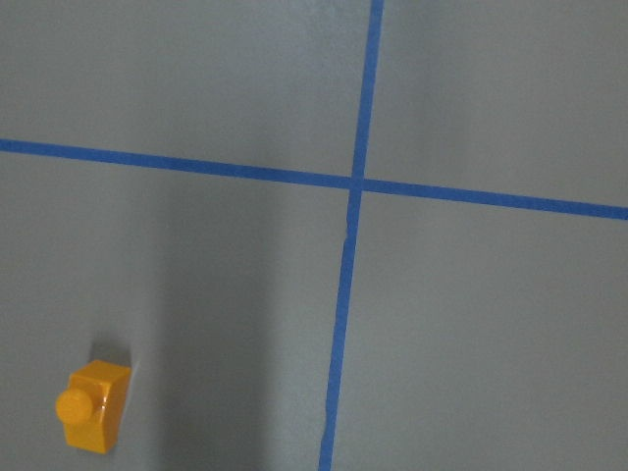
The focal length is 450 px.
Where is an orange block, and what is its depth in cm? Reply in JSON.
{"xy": [90, 407], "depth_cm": 32.2}
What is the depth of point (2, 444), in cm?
36.4
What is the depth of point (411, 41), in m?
0.36
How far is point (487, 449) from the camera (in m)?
0.36
